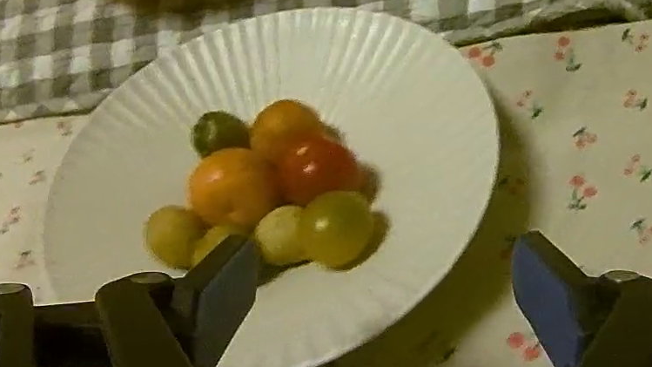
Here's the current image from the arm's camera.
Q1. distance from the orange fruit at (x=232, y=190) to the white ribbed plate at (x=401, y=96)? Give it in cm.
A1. ~9.2 cm.

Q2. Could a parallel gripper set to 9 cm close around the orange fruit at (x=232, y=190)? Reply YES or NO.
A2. YES.

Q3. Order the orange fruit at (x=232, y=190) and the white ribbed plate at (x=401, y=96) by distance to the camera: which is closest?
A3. The orange fruit.

